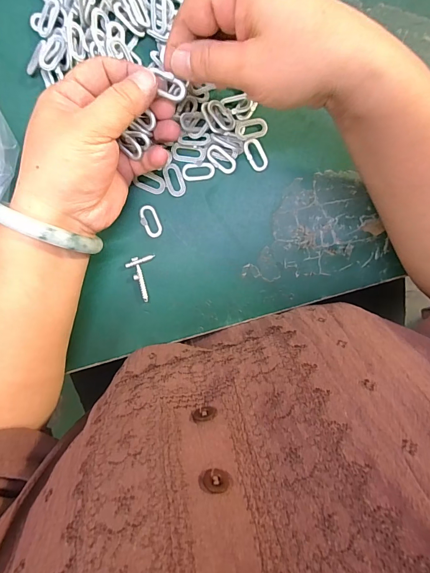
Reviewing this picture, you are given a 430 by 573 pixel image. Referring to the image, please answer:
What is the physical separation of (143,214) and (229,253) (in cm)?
7.8

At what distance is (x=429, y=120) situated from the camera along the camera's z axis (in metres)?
0.18

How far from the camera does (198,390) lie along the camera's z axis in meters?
0.21

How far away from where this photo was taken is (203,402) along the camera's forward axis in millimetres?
202

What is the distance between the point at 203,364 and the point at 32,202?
14.5 centimetres

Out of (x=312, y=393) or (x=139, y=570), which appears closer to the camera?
(x=139, y=570)

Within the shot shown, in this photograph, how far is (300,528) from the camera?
150 mm

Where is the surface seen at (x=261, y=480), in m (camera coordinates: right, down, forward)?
(0.023, 0.097, 0.166)

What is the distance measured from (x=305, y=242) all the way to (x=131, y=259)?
14.5 centimetres

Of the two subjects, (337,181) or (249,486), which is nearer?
(249,486)

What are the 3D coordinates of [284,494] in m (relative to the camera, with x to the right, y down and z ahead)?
(0.034, 0.100, 0.160)

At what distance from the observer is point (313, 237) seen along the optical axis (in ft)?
0.92

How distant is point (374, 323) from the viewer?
0.757 ft

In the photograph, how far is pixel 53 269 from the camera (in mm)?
211

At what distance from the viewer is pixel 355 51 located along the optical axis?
16.6cm

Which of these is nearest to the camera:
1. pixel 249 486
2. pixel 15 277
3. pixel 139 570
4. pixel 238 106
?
pixel 139 570

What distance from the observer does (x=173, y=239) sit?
0.28m

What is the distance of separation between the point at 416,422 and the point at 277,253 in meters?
0.16

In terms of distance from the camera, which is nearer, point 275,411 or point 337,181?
point 275,411

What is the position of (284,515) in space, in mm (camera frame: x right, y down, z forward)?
(32, 107, 155)

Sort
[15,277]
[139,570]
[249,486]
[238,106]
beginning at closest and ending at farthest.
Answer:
[139,570] → [249,486] → [15,277] → [238,106]

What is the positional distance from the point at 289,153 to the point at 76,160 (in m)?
0.17
